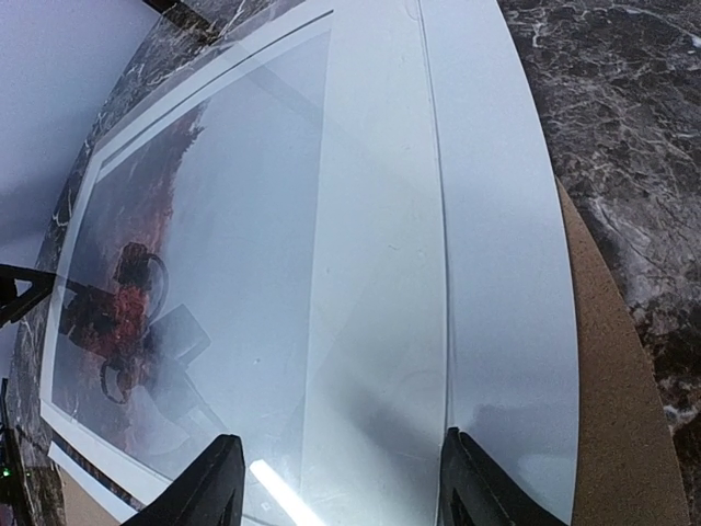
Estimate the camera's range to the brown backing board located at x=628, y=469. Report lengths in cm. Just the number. 6.8
